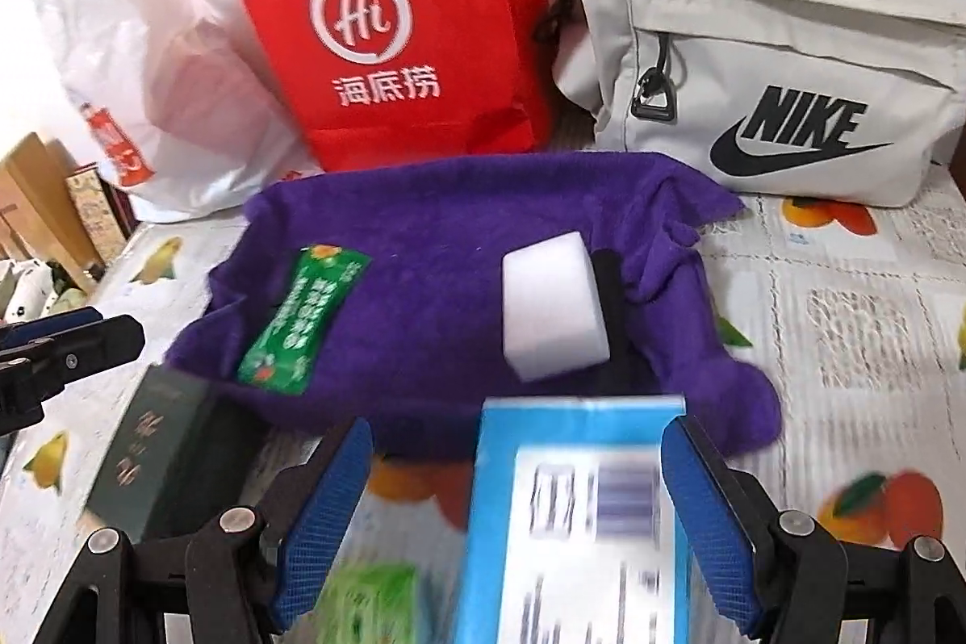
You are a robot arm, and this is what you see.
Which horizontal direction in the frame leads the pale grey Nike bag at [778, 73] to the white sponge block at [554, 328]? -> left
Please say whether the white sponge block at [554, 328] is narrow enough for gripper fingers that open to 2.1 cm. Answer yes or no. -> no
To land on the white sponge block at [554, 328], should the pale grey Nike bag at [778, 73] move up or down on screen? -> down
